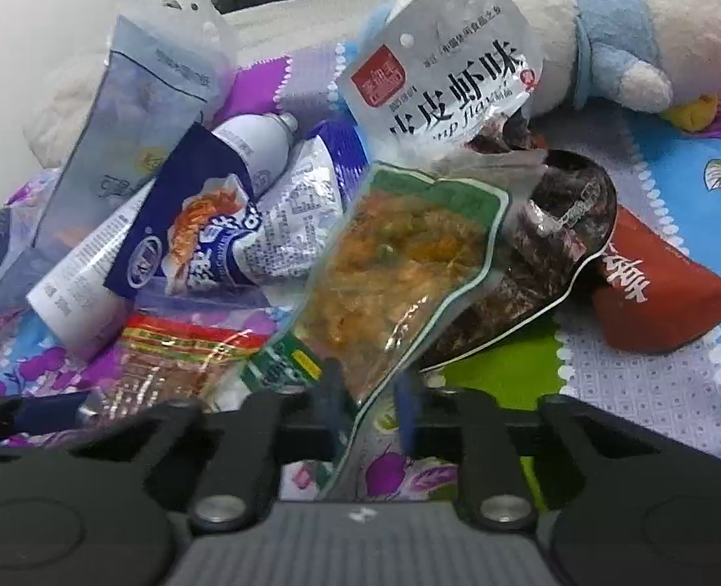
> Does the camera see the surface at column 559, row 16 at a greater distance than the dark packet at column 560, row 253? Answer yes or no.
Yes
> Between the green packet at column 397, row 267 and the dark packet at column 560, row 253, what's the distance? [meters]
Estimated: 0.061 meters.
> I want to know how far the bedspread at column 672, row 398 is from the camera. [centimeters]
It's 13.8 centimeters away.
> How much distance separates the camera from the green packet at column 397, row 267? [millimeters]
That's 181 millimeters.
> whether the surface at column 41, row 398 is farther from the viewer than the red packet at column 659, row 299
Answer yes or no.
Yes
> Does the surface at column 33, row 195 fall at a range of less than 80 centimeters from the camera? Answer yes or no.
Yes
